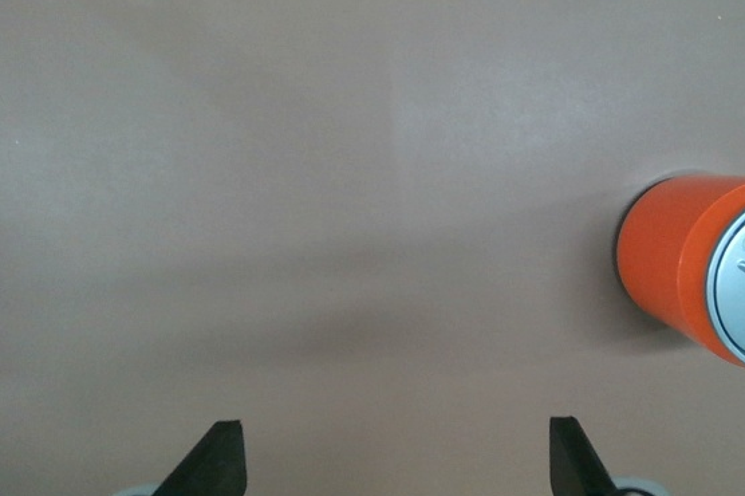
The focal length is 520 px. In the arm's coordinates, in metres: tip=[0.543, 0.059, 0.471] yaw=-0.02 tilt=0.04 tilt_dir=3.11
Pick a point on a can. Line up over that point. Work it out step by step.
Can: at (742, 262)
Going straight down, the gripper lands at: (434, 241)
Gap right in the image ≈ 0.263 m
Gap up in the image ≈ 0.004 m
Image right, in the arm's axes = (cos(yaw), sin(yaw)) = (cos(-0.02), sin(-0.02)) = (1.000, -0.020)
Image up, in the arm's axes = (-sin(yaw), cos(yaw)) = (0.020, 1.000)
Move = gap right * image right + gap up * image up = 0.263 * (1.000, -0.020) + 0.004 * (0.020, 1.000) = (0.263, -0.001) m
Goal = tip + move = (0.543, 0.059) + (0.263, -0.001) = (0.806, 0.058) m
Distance to move = sqrt(0.263^2 + (-0.001)^2) = 0.263 m
Already lined up (within 0.02 m)? 0.263 >= 0.02, so no
